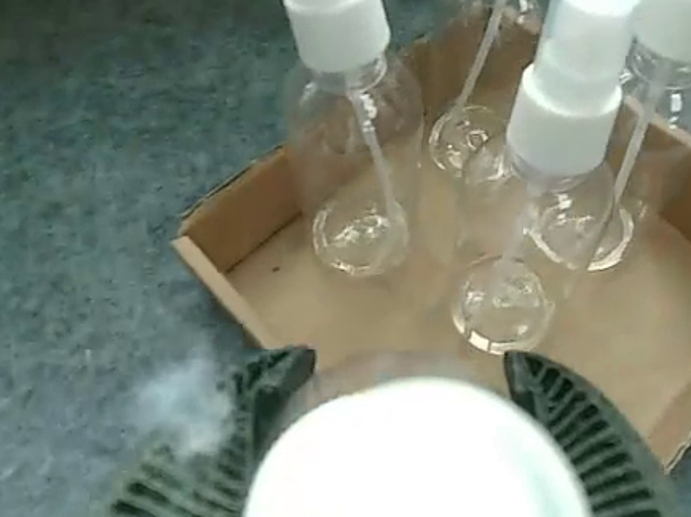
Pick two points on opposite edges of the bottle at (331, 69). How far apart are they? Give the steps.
True size: about 3.0 cm
Edge pixels: (291, 74), (400, 62)
Size in pixels = sqrt((400 - 291)^2 + (74 - 62)^2) = 110 px
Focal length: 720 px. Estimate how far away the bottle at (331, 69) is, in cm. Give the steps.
Distance = focal length * true size / size in pixels = 720 * 3.0 / 110 = 19.6 cm
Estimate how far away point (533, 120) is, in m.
0.155
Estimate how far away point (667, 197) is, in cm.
24.3
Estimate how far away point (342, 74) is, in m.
0.179
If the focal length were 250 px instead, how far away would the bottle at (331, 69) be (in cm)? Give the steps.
Distance = focal length * true size / size in pixels = 250 * 3.0 / 110 = 6.8 cm
